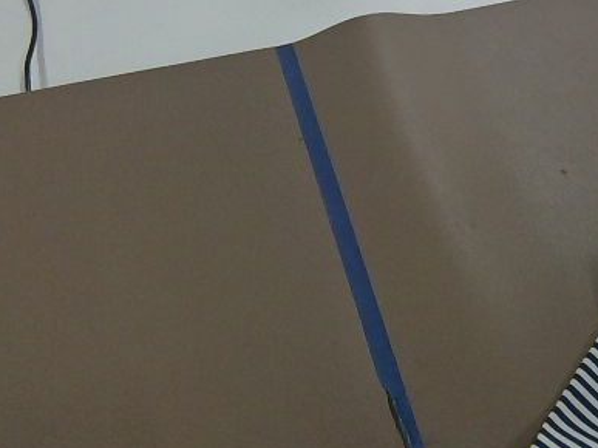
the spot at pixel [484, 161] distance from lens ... 37.1 centimeters
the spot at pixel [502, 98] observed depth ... 38.9 centimeters
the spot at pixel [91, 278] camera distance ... 34.4 centimeters
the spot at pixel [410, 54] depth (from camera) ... 40.0 centimeters
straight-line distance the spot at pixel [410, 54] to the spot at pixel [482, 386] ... 18.8 centimeters
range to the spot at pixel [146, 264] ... 34.7 centimeters
